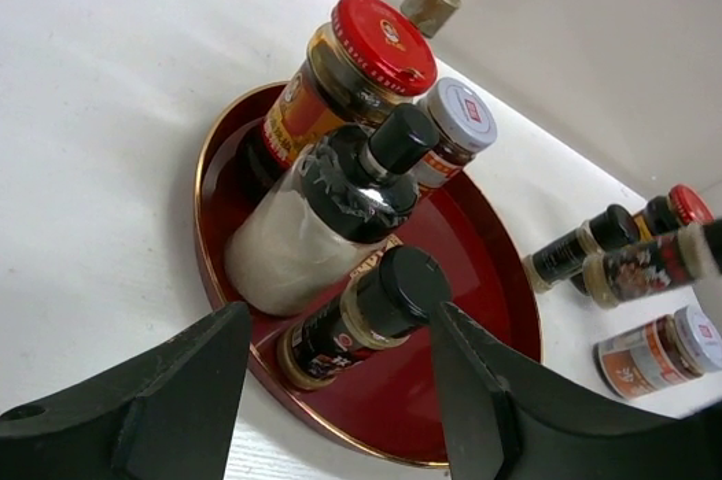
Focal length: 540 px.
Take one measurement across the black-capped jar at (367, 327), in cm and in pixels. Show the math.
True size ~ 3.4 cm
Edges: (341, 294), (384, 349)
Size in pixels = sqrt((384 - 341)**2 + (349 - 294)**2) = 70 px
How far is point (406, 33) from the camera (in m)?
0.293
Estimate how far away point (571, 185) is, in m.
0.704
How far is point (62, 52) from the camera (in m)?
0.324
